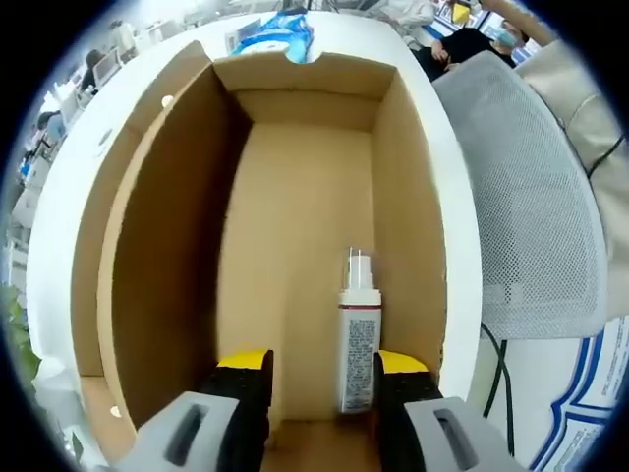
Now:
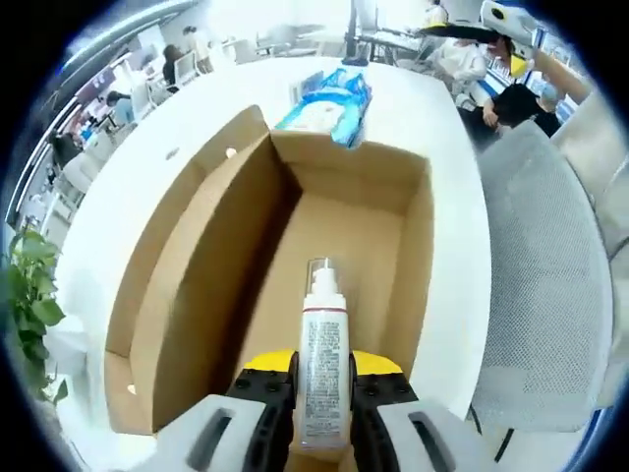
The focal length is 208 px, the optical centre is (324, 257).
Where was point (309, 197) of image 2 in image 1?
[260, 127]
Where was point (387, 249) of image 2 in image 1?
[359, 167]
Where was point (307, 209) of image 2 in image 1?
[260, 139]
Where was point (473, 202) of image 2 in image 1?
[437, 122]
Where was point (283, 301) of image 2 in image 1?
[251, 245]
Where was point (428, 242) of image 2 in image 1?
[416, 138]
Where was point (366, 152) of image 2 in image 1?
[324, 64]
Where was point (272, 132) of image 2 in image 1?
[215, 61]
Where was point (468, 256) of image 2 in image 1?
[443, 171]
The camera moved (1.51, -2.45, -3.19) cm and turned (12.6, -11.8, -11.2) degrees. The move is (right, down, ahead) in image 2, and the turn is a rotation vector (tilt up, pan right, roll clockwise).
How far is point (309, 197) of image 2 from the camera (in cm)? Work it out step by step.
Same point in image 1: (260, 127)
Lens distortion: too large to triangulate
Depth: about 24.3 cm
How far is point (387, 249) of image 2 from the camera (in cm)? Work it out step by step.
Same point in image 1: (359, 167)
Lens distortion: too large to triangulate
Depth: about 21.5 cm
